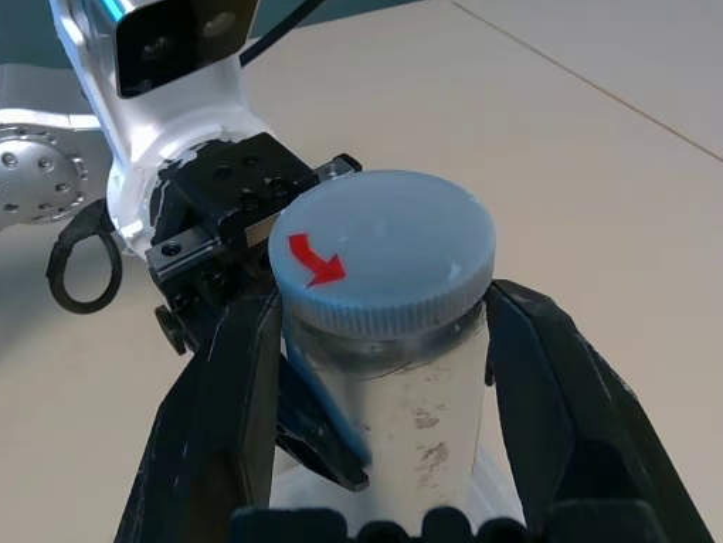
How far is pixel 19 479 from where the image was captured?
26.8cm

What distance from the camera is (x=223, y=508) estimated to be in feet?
0.25

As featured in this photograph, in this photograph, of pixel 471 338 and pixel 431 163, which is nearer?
pixel 471 338

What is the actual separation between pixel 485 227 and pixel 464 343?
0.02 meters

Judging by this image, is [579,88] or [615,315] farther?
[579,88]

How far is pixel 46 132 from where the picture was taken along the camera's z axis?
184 mm

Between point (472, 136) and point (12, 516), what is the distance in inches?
15.29

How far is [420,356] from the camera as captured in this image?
0.11 m

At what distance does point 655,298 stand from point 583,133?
0.570ft

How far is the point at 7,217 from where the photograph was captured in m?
0.20

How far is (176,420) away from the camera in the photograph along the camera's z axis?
8.1cm

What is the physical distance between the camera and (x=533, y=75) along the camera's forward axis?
517 mm

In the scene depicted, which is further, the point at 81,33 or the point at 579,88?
the point at 579,88

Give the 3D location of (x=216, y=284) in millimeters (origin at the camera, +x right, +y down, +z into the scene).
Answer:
(-36, 3, 139)

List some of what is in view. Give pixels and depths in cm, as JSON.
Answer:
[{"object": "cap", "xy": [386, 251], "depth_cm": 10.6}]

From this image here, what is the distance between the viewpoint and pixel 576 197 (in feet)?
1.26

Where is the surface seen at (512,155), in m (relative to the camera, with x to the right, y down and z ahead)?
(0.113, -0.088, 0.425)

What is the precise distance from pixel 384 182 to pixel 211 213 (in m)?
0.04
